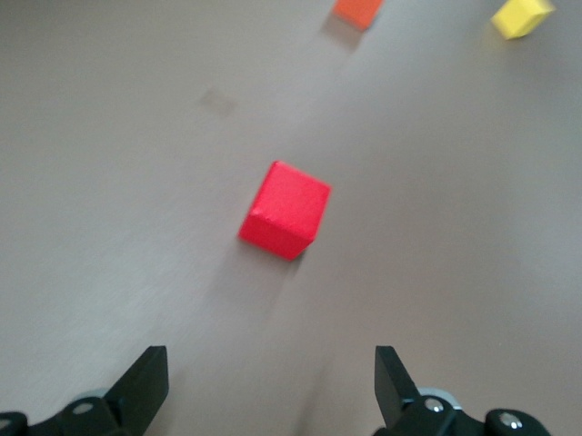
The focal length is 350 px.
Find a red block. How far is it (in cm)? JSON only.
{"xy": [285, 211], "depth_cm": 24.5}
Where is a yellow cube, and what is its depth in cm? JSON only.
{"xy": [521, 15], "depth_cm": 55.9}
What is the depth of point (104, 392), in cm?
20.5
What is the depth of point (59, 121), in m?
0.263
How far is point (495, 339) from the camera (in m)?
0.320
